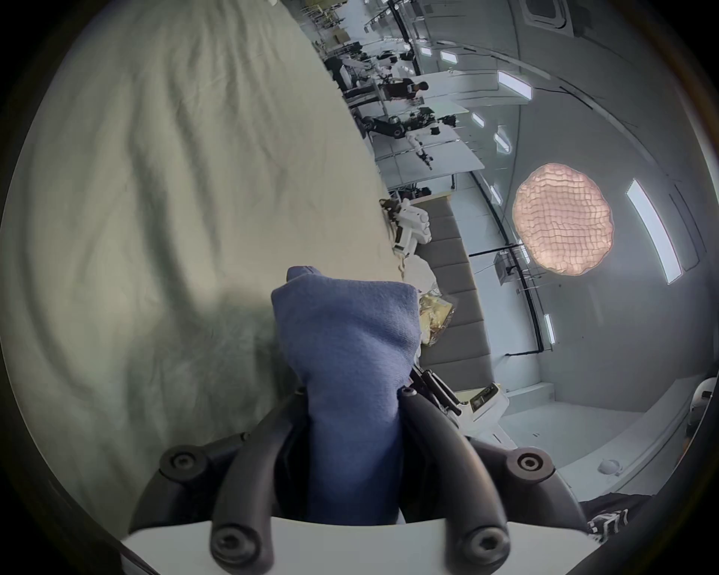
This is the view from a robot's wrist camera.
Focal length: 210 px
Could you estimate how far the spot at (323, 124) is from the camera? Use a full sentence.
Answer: The depth at the spot at (323, 124) is 13.6 in.
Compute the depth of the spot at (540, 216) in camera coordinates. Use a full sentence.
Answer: From the viewpoint of this photo, the spot at (540, 216) is 44.2 in away.
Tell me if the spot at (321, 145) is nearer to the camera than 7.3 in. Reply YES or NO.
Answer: NO
